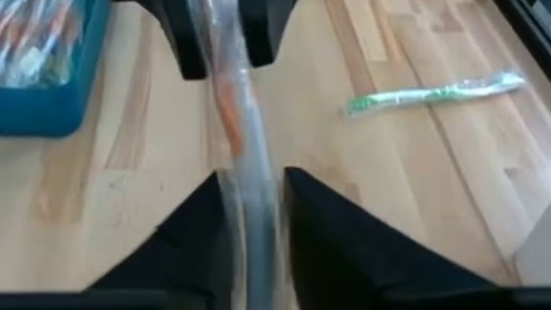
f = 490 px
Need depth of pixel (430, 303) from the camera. 5.0 cm
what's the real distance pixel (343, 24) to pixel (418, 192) 22.2 cm
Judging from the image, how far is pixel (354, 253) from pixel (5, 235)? 35.3 cm
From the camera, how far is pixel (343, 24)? 54.6 cm
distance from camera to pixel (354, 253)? 7.0 cm
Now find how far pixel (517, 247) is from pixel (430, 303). 37.9 cm
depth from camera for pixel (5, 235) 34.8 cm
